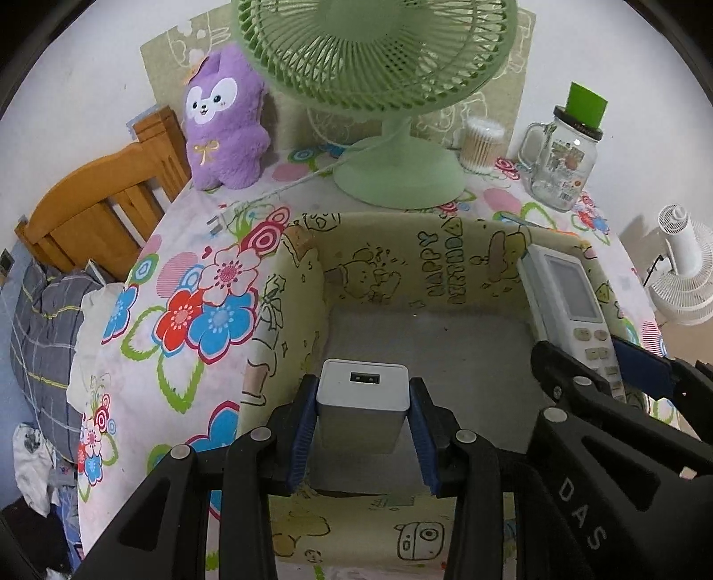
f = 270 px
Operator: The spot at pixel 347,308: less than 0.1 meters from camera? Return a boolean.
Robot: False
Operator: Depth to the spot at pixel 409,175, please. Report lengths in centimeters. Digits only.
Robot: 29.3
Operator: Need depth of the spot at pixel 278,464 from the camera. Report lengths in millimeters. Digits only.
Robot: 65
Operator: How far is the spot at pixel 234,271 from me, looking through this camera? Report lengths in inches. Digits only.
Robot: 10.0
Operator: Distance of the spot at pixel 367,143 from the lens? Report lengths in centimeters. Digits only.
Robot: 32.6
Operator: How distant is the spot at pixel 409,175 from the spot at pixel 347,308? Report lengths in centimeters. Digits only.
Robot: 19.7
